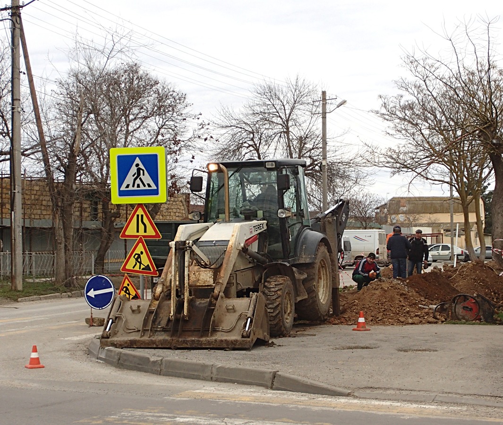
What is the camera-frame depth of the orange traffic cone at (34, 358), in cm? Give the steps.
Edges: (34, 344), (34, 368)
Real size parallel to the image plane ≈ 32.5 cm
Apparent size = 368 - 344 = 24 px
Focal length ≈ 670 px
Distance = focal length × real size / apparent size = 670 × 32.5 / 24 = 907.3 cm
